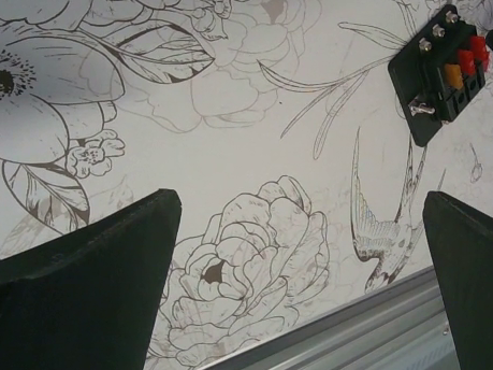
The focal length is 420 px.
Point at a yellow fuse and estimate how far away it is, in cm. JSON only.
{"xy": [453, 76], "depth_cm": 28.2}
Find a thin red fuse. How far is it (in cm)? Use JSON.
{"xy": [478, 43], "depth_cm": 29.0}
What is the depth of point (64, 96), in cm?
16.8
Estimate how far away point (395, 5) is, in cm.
26.4
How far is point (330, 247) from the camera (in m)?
0.31
